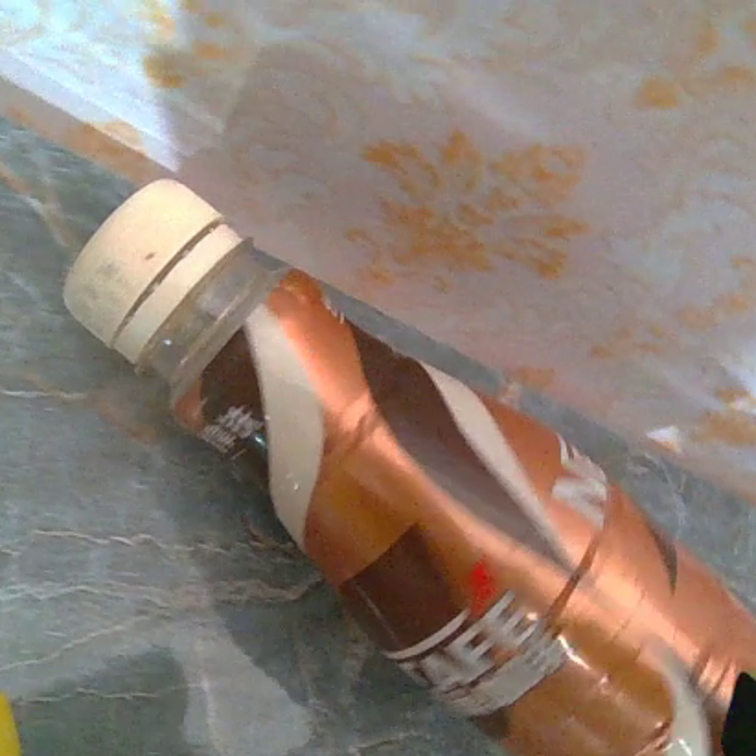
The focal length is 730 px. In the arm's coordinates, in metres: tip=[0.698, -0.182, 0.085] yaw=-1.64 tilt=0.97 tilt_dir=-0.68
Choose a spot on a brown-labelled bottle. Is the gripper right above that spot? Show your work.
Brown-labelled bottle: at (460, 554)
Going straight down, the gripper lands at: (173, 696)
Offset right in the picture ≈ 0.028 m
Offset up in the picture ≈ 0.023 m
Picture right, in the arm's axes = (cos(yaw), sin(yaw)) = (cos(-1.64), sin(-1.64)) = (-0.069, -0.998)
Picture up, in the arm's axes = (-sin(yaw), cos(yaw)) = (0.998, -0.069)
Move = offset right × picture right + offset up × picture up = 0.028 × (-0.069, -0.998) + 0.023 × (0.998, -0.069) = (0.021, -0.030) m
New position = tip + move = (0.698, -0.182) + (0.021, -0.030) = (0.719, -0.212) m
Length of the move = √(0.021² + (-0.030)²) = 0.037 m
Lined up (within 0.02 m)? 0.037 ≥ 0.02, so no
